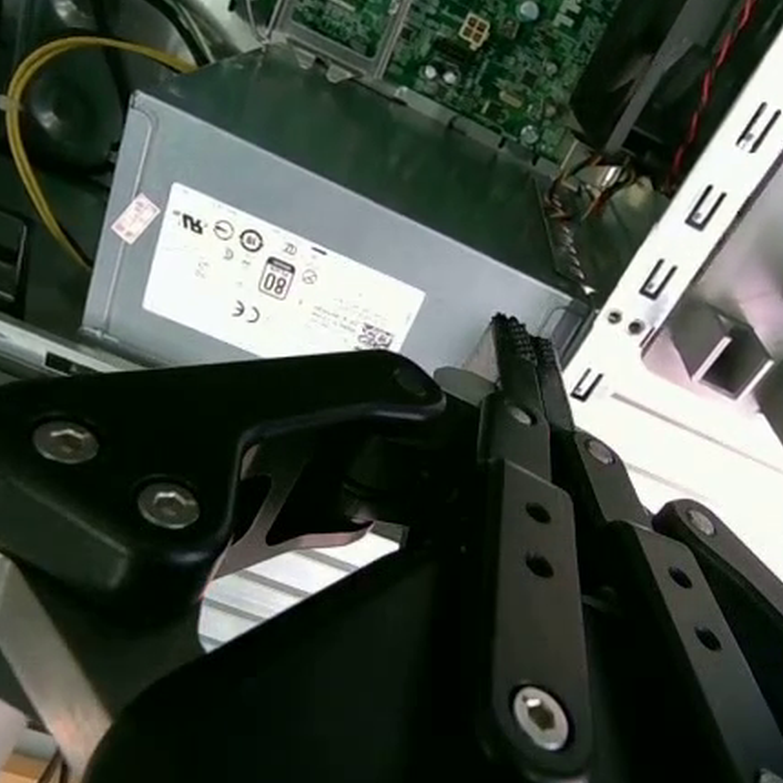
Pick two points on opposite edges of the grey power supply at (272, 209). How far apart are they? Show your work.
Physical size ≈ 14.8 cm
Opposite edges: (110, 206), (542, 214)
Apparent size = √((542 - 110)² + (214 - 206)²) = 432 px
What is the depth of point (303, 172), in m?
0.199
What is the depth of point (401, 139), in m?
0.276
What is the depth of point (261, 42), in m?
0.318
